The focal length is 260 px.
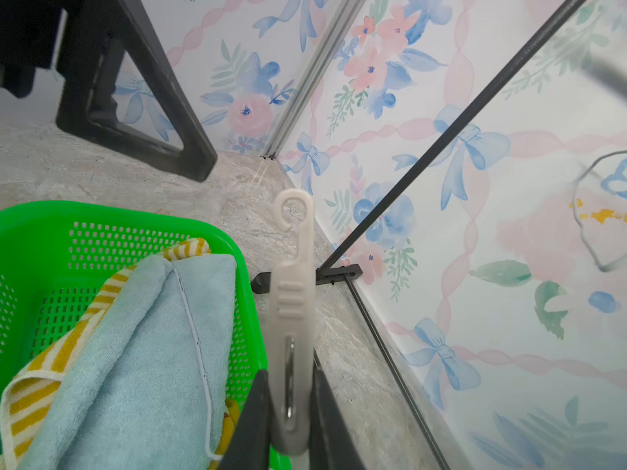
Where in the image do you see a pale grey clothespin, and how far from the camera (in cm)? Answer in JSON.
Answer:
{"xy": [291, 322], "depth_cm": 8.3}

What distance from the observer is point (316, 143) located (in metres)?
0.762

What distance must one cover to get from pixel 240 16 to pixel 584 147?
0.648 m

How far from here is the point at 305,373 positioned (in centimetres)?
8.3

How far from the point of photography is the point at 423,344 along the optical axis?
602mm

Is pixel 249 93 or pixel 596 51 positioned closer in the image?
pixel 596 51

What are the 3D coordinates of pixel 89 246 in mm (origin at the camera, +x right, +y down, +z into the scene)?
(-270, 13, 301)

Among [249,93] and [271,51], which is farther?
[249,93]

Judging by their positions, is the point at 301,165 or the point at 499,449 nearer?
the point at 499,449

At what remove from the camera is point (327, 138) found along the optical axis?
733 mm

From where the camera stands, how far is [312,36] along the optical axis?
2.138 ft

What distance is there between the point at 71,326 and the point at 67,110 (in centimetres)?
27.8

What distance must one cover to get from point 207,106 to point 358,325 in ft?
1.990

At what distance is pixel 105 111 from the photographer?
4.76 inches

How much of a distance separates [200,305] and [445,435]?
0.557 m

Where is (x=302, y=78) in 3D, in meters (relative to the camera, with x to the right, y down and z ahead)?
(-0.033, -0.403, 0.727)

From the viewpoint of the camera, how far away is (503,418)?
517mm

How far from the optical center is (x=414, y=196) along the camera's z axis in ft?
1.966
